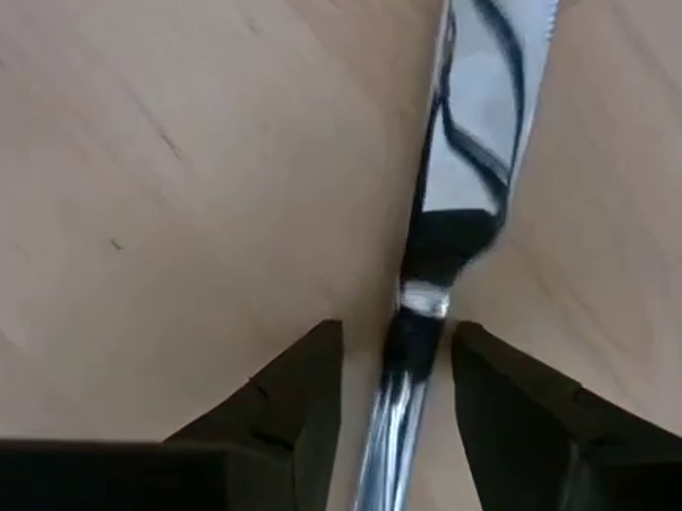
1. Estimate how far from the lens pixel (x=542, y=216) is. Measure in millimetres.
103mm
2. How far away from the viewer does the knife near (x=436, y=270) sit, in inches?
4.0in
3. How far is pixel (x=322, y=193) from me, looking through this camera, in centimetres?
10.4cm
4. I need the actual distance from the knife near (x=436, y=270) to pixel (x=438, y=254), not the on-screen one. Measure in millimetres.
3mm
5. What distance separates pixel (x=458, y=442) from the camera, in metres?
0.112m
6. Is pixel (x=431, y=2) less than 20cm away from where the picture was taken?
yes
